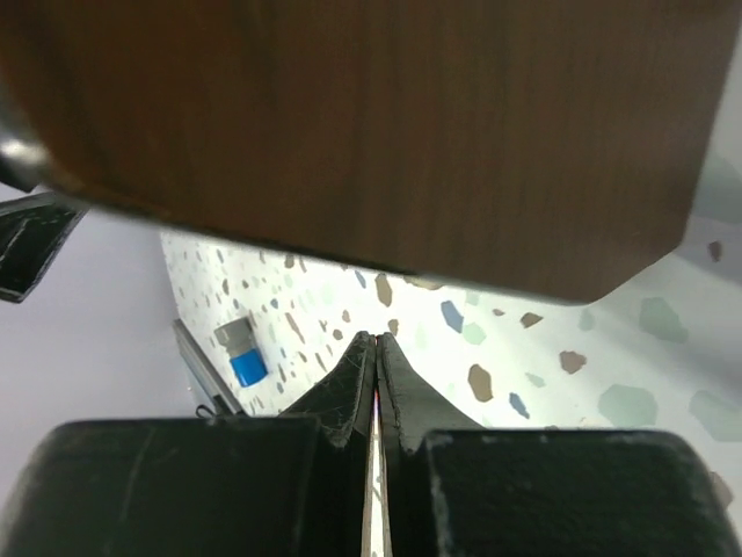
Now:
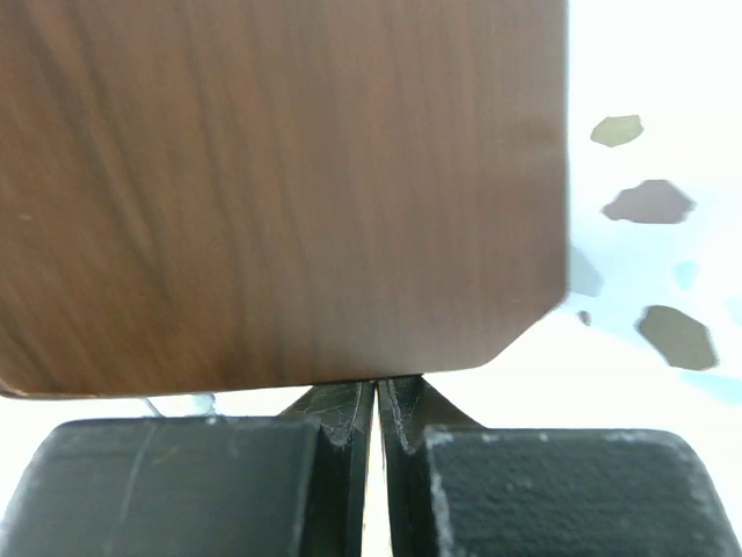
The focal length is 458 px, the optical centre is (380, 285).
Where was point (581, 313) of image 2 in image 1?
[713, 245]
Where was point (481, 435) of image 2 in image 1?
on the gripper
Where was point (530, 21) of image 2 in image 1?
out of view
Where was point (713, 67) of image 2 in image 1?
out of view
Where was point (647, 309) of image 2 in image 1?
out of view
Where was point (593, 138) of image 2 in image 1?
out of view
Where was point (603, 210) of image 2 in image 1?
out of view
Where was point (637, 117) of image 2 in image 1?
out of view
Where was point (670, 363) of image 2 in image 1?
out of view
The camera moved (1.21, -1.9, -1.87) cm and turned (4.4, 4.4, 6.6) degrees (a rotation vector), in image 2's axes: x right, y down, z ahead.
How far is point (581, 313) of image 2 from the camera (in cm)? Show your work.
In image 1: (713, 245)
Lens distortion: small
Without the rotation = (713, 245) rotated by (-4.4, -4.4, -6.6) degrees = (656, 247)
Disparity in x = 656 − 581 = 75 px
Pixels from centre = 656 − 380 = 276 px
Depth = (focal length × move right − pixels from centre × move ahead) ÷ disparity = (458 × 1.21 − 276 × (-1.87)) ÷ 75 = (554.18 − (-516.12)) ÷ 75 = 1070.3 ÷ 75 = 14.3 cm
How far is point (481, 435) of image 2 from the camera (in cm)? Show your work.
In image 1: it moves with the camera, so can't triangulate
Estimated depth ≈ 3.3 cm
